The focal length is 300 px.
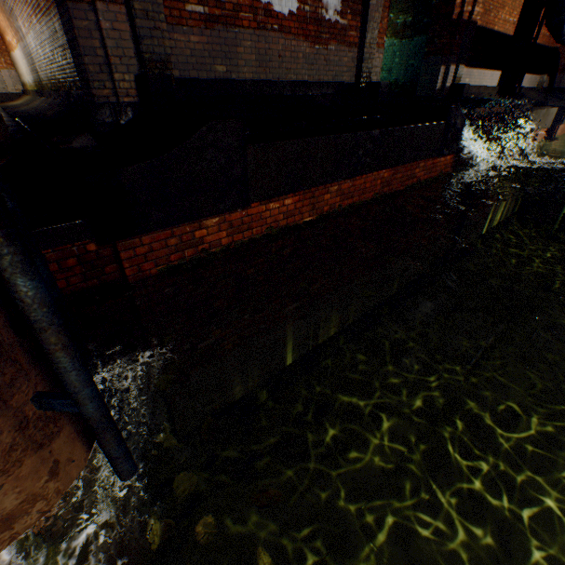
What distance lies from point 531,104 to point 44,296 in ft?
54.7

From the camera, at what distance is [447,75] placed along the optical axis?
9.37 m

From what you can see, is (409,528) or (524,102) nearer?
(409,528)

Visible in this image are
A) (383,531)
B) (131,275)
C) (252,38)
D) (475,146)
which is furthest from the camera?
(475,146)

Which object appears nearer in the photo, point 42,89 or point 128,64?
point 128,64

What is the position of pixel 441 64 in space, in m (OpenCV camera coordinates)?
(4.99, -6.84, 9.16)

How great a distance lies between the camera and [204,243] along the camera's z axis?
3662 millimetres

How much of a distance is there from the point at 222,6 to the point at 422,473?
8.50m

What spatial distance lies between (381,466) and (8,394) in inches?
225

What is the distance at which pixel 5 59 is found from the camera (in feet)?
53.2

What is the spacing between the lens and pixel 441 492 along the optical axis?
5147mm

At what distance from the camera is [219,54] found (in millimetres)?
4908

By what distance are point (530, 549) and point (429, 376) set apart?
300cm

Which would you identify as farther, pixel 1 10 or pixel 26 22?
pixel 1 10

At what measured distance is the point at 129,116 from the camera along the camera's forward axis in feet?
14.1

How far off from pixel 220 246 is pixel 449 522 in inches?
222

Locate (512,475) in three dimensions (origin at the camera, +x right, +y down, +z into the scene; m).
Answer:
(4.17, 3.49, 5.44)

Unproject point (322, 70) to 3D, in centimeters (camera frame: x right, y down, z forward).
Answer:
(87, -460, 635)

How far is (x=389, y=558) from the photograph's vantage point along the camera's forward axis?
14.4ft

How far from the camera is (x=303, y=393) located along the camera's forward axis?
6022mm

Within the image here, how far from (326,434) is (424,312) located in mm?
4630

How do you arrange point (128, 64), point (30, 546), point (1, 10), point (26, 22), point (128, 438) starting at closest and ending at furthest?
point (30, 546) < point (128, 438) < point (128, 64) < point (26, 22) < point (1, 10)

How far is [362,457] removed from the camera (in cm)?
541
